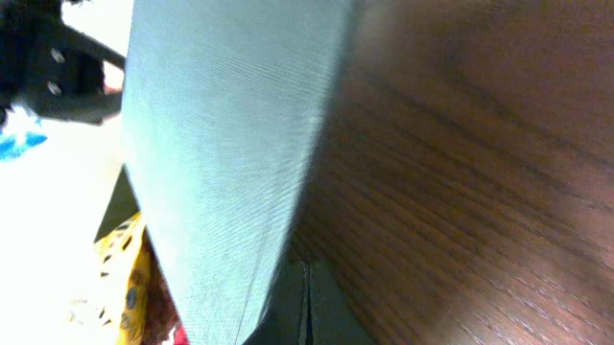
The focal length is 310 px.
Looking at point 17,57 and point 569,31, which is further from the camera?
point 17,57

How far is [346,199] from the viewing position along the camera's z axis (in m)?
0.169

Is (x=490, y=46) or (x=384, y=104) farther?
(x=384, y=104)

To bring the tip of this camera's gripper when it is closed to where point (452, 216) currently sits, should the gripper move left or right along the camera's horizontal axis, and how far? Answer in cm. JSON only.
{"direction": "right", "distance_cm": 6.2}

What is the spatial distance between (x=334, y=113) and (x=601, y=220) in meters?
0.130

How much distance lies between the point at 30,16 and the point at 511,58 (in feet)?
0.878

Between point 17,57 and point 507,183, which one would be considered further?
point 17,57

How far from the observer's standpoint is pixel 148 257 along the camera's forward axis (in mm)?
190

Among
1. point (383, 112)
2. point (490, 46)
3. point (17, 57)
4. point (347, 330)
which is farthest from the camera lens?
point (17, 57)

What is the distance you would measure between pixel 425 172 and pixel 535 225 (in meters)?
0.046

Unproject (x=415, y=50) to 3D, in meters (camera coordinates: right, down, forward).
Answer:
(0.058, -0.062, 0.160)

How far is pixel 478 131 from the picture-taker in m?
0.129

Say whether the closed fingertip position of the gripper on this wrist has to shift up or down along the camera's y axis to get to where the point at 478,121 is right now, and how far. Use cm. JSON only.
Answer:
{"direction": "up", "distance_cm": 5.6}

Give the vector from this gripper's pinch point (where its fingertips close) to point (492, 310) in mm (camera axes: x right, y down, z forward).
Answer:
(68, 15, 16)

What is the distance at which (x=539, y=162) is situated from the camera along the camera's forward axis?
0.364ft

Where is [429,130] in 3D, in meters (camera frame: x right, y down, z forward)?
(0.058, -0.019, 0.144)

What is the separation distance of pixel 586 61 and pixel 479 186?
0.182ft

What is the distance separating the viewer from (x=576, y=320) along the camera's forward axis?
0.095 metres

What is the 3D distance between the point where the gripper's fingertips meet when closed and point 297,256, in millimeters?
92

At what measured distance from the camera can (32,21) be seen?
19.2 centimetres

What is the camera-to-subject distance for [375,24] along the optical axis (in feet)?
0.603

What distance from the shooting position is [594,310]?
0.305 feet

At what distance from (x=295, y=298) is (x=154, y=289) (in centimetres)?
15.4

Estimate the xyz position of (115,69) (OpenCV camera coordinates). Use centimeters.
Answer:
(-13.1, -7.1, 21.4)

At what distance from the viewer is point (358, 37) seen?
19.2 centimetres

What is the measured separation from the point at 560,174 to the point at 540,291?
0.040m

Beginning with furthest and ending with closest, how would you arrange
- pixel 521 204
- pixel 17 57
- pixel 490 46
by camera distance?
1. pixel 17 57
2. pixel 490 46
3. pixel 521 204
